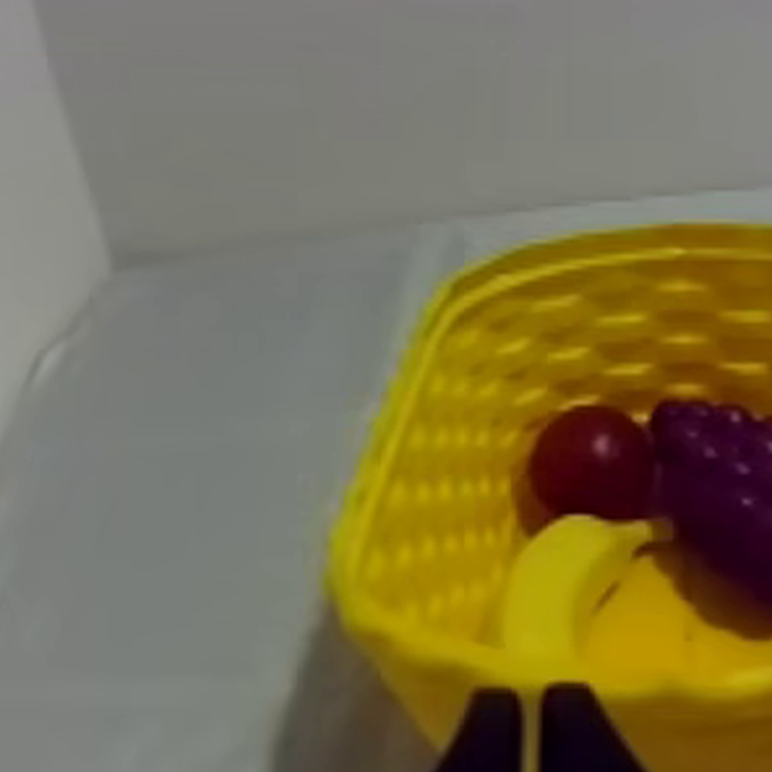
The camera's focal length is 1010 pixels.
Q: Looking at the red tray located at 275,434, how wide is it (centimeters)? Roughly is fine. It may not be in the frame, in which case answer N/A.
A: N/A
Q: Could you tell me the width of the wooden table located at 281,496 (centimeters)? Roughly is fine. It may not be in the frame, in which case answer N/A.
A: N/A
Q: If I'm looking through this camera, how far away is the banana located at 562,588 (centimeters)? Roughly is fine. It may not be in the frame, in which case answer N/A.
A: 34 centimeters.
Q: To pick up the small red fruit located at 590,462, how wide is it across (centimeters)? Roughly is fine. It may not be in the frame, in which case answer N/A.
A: 5 centimeters.
